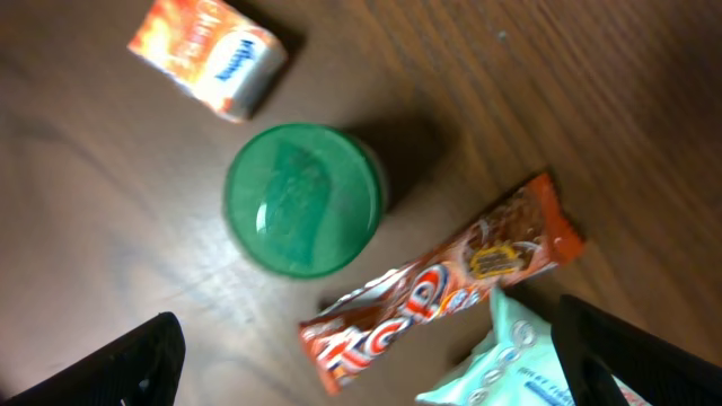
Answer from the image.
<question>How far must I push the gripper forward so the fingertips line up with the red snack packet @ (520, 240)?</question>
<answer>10.5 centimetres forward.</answer>
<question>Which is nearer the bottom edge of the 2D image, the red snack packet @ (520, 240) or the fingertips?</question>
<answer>The fingertips.</answer>
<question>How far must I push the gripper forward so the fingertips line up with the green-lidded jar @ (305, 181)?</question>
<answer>6.2 centimetres forward.</answer>
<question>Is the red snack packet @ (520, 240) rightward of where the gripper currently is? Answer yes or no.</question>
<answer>Yes.</answer>
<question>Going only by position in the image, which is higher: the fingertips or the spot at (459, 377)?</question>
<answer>The fingertips.</answer>
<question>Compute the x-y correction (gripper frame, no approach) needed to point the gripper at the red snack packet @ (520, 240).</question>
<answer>9.0 centimetres right and 3.3 centimetres down.</answer>
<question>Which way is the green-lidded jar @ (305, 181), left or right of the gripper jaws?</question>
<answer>Left!</answer>
